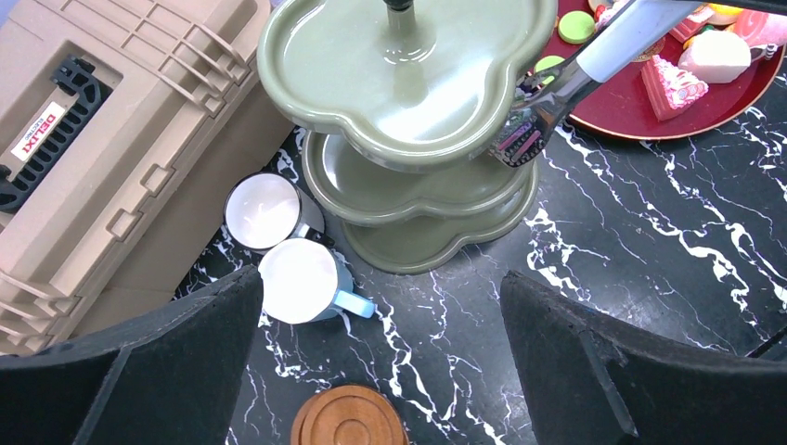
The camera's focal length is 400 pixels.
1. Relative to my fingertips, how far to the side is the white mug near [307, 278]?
7.3 centimeters to the left
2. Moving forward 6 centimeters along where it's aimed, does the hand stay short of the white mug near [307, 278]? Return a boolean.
true
